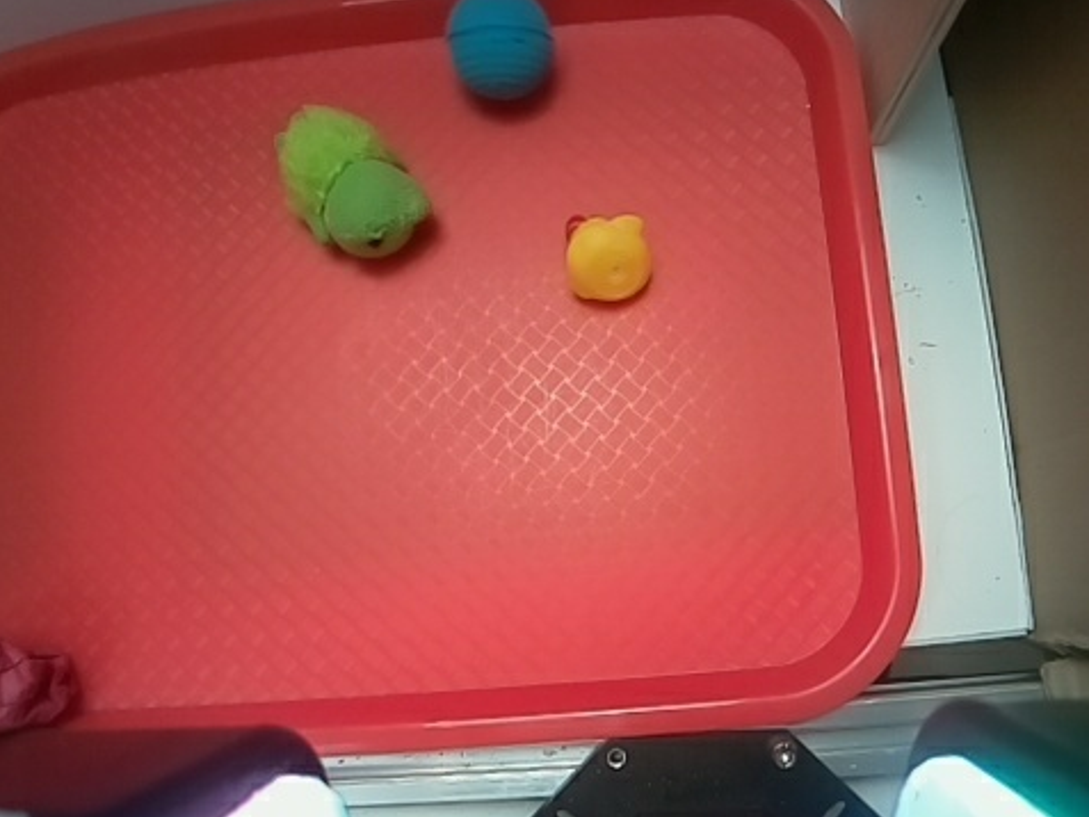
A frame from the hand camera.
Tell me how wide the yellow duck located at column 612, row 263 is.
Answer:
around 1.2 inches
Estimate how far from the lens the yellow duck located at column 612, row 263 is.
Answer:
around 10.7 inches
